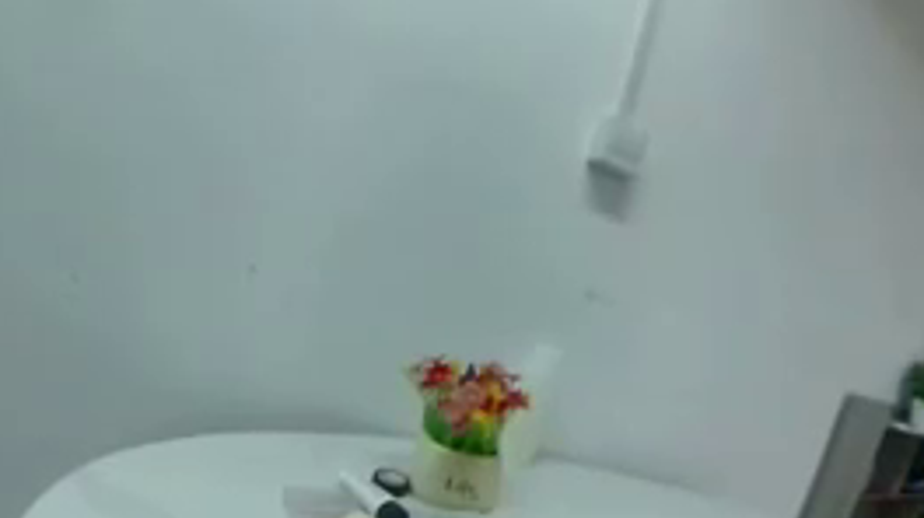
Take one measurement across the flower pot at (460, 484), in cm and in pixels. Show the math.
Real size ≈ 11.4 cm
Opposite edges: (415, 468), (500, 490)
Size in pixels = √((500 - 415)² + (490 - 468)²) = 88 px
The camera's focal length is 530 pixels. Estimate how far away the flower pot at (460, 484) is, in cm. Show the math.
Depth = focal length · real size / size in pixels = 530 · 11.4 / 88 = 68.7 cm
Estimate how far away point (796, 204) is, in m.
1.083
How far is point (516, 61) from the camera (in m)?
0.789
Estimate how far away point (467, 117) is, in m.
0.780
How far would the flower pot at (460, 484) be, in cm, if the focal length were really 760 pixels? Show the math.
Depth = focal length · real size / size in pixels = 760 · 11.4 / 88 = 98.5 cm
